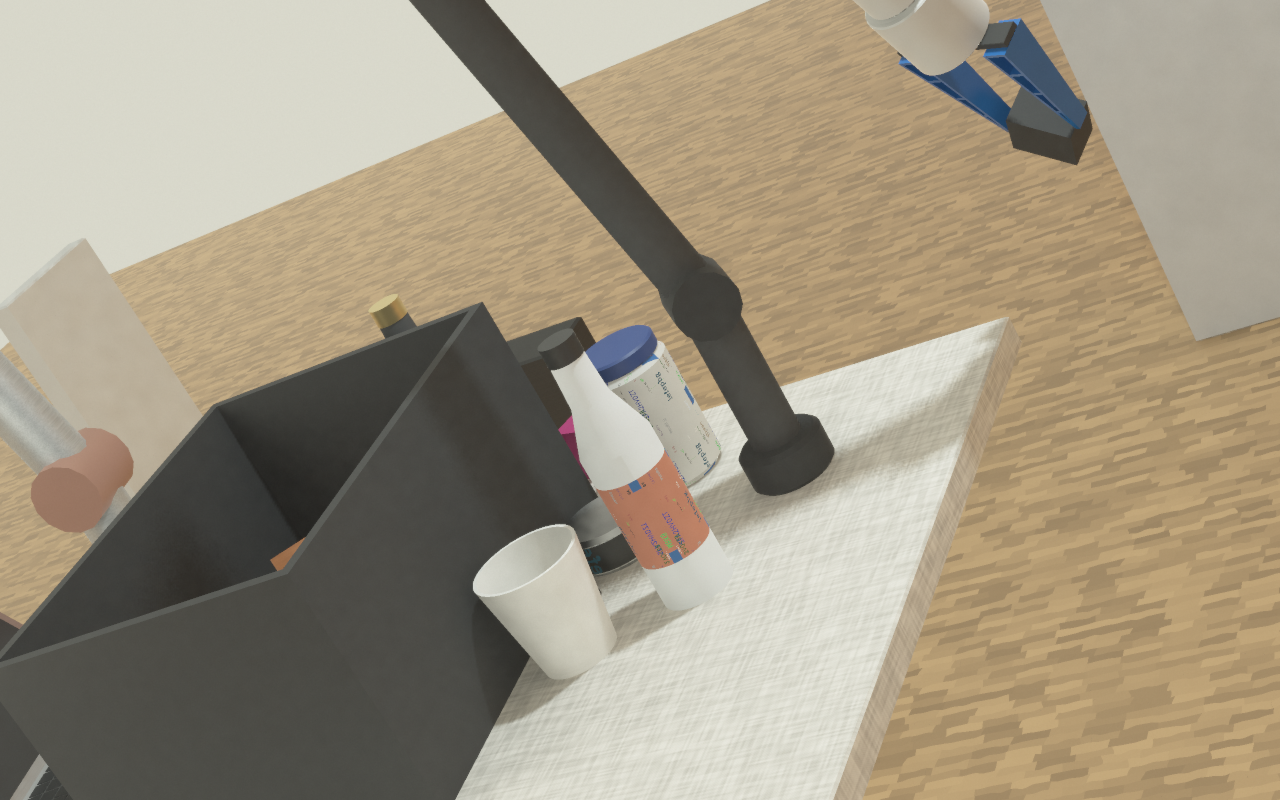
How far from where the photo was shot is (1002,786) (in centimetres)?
249.6

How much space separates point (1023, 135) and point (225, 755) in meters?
0.777

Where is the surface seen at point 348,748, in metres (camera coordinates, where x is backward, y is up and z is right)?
(-1.549, -0.250, -0.209)

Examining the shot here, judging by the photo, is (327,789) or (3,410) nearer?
(327,789)

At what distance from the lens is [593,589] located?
1.639 metres

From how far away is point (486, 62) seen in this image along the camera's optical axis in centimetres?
159.8

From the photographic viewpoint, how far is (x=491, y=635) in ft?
5.484

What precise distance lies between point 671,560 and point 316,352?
399.2 cm

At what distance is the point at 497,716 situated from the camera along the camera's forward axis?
164.6cm

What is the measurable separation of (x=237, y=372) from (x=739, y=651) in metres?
4.344

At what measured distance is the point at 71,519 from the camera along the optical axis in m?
2.150

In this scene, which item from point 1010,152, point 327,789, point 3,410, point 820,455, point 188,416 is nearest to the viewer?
point 327,789

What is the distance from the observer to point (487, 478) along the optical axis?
173.3cm

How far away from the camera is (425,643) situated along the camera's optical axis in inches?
62.74

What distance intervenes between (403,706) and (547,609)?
0.134 meters

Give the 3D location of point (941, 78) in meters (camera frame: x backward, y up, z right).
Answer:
(-1.685, 0.251, 0.235)

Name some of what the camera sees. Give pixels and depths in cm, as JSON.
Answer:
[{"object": "bottle", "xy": [638, 482], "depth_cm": 160.4}]

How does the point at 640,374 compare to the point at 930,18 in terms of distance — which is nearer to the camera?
the point at 930,18
